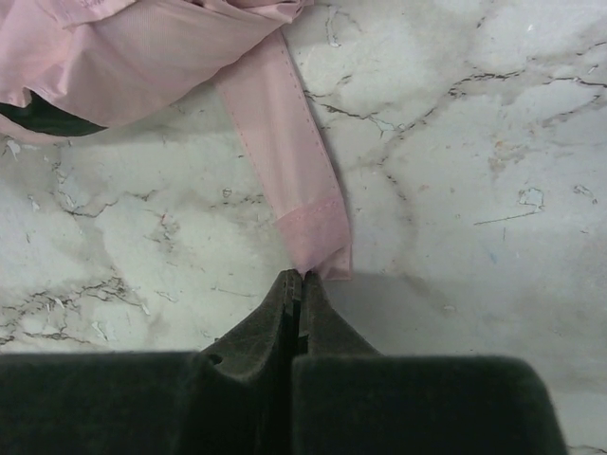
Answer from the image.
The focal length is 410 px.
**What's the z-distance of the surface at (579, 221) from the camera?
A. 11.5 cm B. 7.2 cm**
A. 11.5 cm

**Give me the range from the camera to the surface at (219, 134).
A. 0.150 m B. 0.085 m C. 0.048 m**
A. 0.150 m

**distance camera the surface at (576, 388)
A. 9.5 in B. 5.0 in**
B. 5.0 in

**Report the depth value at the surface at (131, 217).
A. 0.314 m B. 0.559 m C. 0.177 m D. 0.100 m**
C. 0.177 m

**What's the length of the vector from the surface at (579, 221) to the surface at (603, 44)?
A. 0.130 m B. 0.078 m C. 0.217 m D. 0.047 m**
D. 0.047 m

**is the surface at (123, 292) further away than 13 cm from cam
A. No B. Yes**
B. Yes

